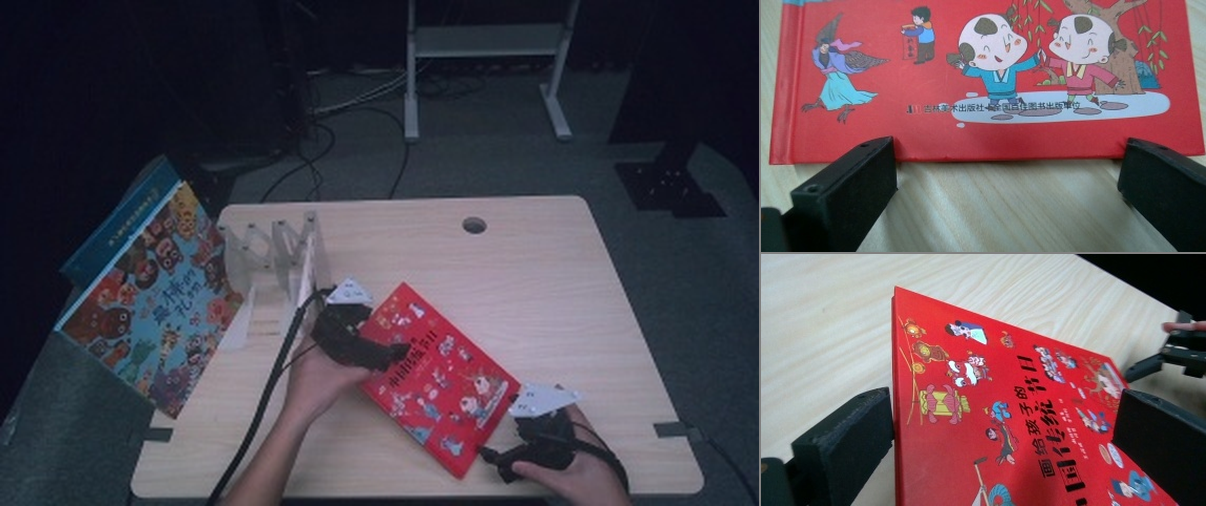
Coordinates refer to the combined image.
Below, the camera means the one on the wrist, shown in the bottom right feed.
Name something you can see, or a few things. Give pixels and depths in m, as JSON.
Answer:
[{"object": "cover", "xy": [1013, 427], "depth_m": 0.112}]

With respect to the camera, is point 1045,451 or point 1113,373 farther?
point 1113,373

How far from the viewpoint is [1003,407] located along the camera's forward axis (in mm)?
118

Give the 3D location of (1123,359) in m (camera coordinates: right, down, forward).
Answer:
(0.178, -0.026, 0.287)

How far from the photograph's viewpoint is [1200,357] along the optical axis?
0.710 feet

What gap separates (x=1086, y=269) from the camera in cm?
40.6

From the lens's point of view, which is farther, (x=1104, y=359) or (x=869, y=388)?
(x=1104, y=359)

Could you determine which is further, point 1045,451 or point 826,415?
point 826,415

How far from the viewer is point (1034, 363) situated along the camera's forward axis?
172mm

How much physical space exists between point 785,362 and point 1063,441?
0.768 feet

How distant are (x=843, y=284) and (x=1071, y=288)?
31.9 cm

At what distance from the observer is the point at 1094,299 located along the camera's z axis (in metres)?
0.353

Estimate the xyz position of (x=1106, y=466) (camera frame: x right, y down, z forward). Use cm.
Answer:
(7.6, 5.3, 14.0)

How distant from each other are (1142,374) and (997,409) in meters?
0.212

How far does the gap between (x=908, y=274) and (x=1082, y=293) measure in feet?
0.859

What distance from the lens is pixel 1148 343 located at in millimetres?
315

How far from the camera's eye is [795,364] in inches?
7.78

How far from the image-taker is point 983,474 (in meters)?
0.088
